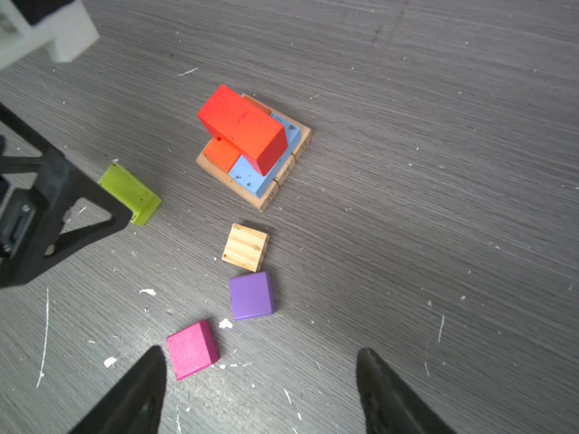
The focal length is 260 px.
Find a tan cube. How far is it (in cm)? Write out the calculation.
Position in the image: (245, 247)
Endpoints: (227, 241), (264, 254)
Apparent size = √((264 − 227)² + (254 − 241)²) = 39 px
Real size ≈ 3.1 cm
Depth = focal length × real size ÷ apparent size = 260 × 3.1 ÷ 39 = 20.7 cm
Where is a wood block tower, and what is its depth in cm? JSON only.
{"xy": [254, 145], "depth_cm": 17.5}
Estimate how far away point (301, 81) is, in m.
0.250
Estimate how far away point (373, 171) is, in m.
0.213
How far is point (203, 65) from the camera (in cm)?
28.0
